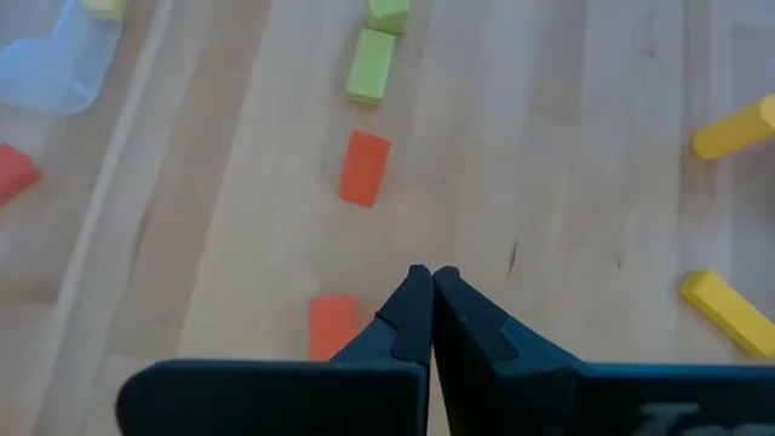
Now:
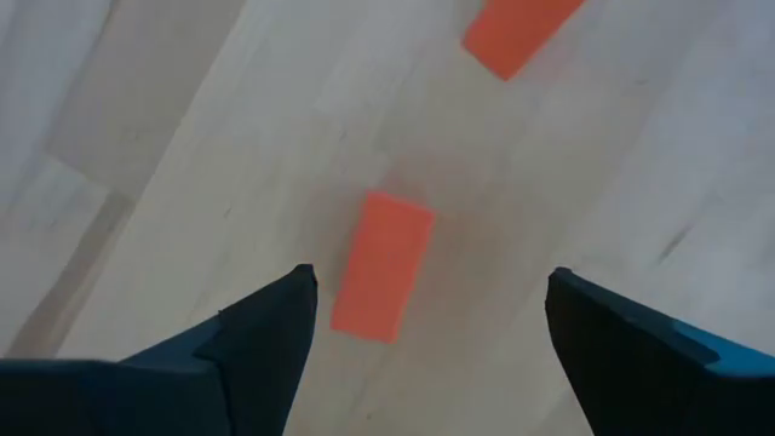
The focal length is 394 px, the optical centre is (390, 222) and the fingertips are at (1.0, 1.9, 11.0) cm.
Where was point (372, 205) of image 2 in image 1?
[316, 305]
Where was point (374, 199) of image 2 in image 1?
[317, 302]
